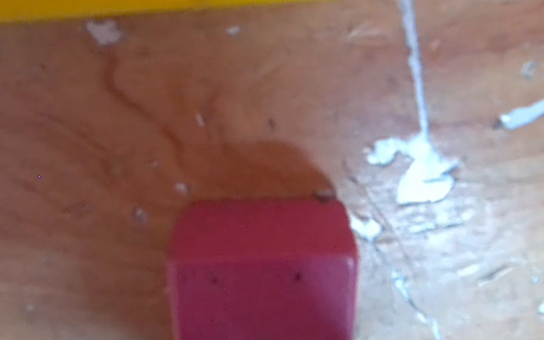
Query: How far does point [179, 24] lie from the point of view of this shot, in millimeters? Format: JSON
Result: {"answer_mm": 68}
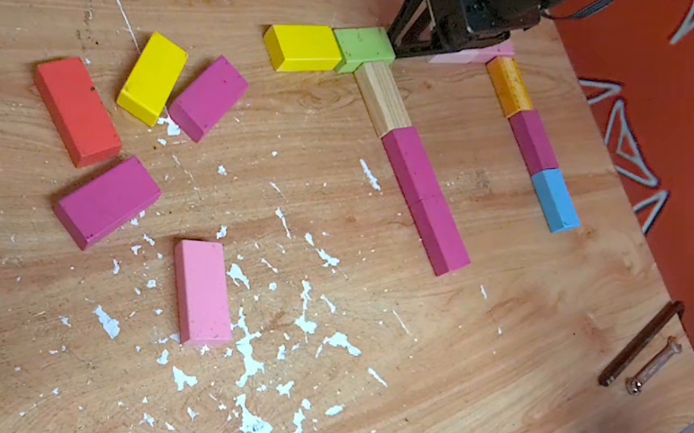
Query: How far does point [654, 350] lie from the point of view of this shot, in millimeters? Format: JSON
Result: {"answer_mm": 635}
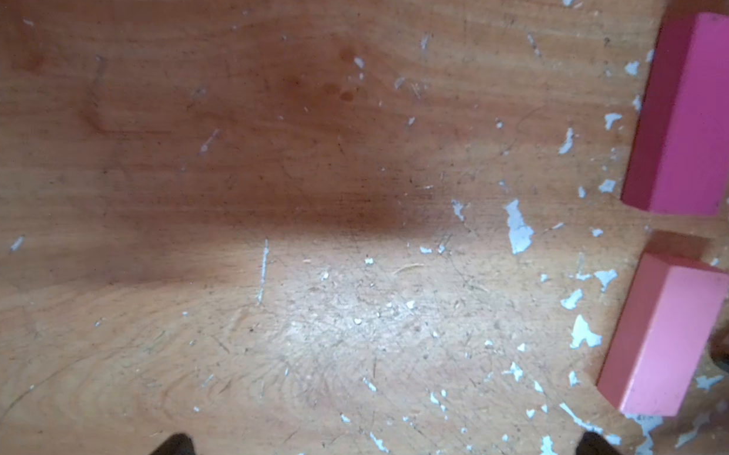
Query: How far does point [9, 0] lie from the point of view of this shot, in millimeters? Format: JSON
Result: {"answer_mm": 111}
